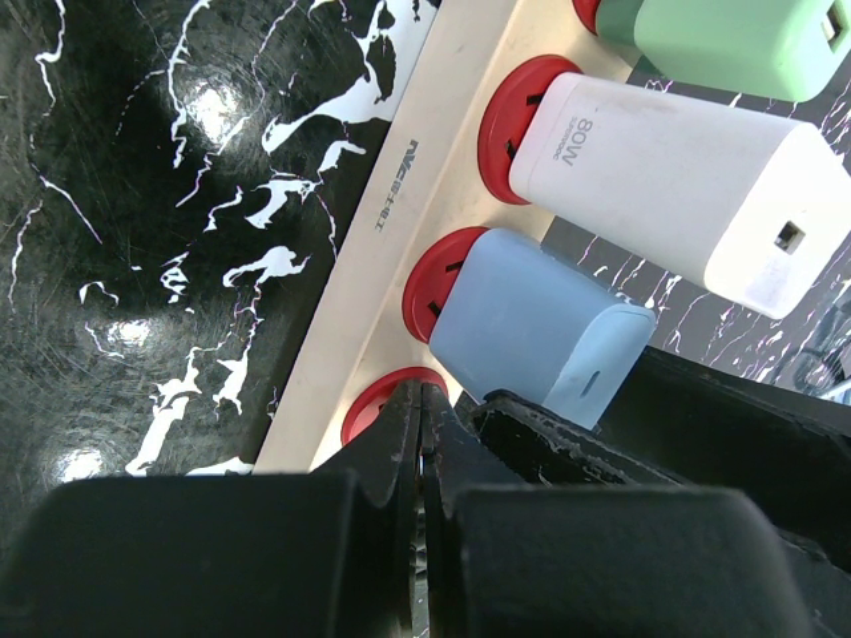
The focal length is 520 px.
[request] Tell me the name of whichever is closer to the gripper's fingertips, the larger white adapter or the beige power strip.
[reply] the beige power strip
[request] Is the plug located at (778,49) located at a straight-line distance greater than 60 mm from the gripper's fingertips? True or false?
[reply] true
